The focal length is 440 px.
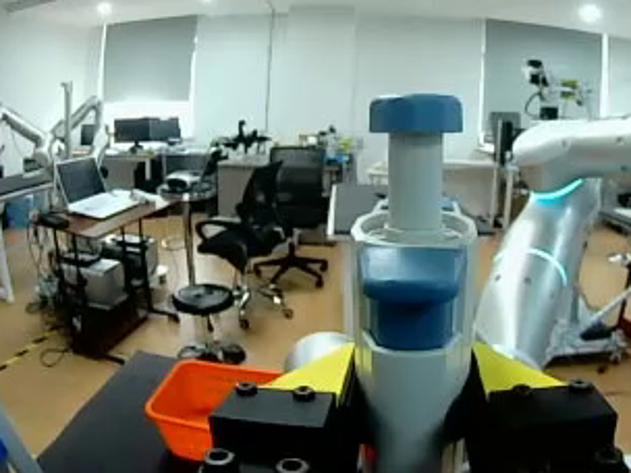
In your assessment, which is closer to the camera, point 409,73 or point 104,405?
point 104,405

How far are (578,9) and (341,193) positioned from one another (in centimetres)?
336.3

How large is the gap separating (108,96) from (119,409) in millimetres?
6081

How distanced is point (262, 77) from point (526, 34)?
10.862 feet

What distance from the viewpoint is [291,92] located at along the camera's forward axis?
507.7 cm

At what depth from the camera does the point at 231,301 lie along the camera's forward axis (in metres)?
2.124

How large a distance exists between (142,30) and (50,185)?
359.8 cm

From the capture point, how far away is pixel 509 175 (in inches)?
177.18

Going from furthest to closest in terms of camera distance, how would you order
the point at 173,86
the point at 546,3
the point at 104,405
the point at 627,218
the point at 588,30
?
the point at 173,86 → the point at 588,30 → the point at 546,3 → the point at 627,218 → the point at 104,405

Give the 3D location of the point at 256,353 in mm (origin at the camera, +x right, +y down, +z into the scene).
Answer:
(-324, 612, 2249)

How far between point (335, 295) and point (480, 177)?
265.9cm

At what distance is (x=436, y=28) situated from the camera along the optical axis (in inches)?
182.58

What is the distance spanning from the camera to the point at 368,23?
4749 millimetres

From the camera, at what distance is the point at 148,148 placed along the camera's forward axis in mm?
5461

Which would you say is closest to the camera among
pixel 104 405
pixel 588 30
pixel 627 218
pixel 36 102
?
pixel 104 405

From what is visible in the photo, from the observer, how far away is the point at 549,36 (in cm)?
444.0

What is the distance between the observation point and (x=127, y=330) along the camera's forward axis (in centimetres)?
241.7

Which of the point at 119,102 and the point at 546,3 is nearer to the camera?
the point at 546,3

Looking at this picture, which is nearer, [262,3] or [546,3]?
[546,3]

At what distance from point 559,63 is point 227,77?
4202 millimetres

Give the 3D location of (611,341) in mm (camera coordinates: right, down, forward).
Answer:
(1568, 631, 1972)

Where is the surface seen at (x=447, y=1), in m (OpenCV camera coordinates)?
(1.308, -2.473, 3.998)

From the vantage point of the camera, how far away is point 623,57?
4.366m
